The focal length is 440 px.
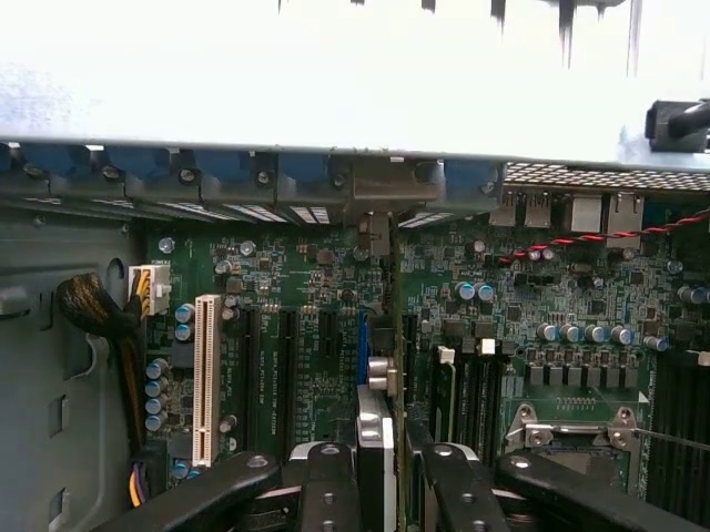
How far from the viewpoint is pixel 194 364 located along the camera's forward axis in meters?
0.22

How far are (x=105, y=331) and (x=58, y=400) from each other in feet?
0.12

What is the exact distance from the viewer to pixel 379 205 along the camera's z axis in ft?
0.43

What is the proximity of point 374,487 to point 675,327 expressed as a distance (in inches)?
8.27

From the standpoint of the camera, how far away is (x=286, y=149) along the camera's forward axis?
0.08 m

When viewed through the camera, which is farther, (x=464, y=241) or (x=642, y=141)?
(x=464, y=241)

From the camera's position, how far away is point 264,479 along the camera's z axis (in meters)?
0.09

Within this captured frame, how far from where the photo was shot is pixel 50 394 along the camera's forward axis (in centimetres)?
16.5

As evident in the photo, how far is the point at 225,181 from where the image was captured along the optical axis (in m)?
0.12

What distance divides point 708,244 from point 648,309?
4.8 cm

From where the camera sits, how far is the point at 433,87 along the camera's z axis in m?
0.08

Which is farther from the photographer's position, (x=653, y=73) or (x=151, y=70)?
(x=653, y=73)

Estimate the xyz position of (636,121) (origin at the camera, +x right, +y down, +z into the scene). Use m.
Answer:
(0.052, -0.028, 0.080)

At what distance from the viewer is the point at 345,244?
228 millimetres

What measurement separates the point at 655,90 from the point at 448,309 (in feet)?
0.53

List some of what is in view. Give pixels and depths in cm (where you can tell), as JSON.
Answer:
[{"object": "gpu", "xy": [395, 366]}, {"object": "motherboard", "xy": [533, 298], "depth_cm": 23.3}]

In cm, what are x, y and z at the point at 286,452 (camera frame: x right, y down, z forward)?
(-3.5, 9.6, 22.9)

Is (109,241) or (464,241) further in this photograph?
(464,241)
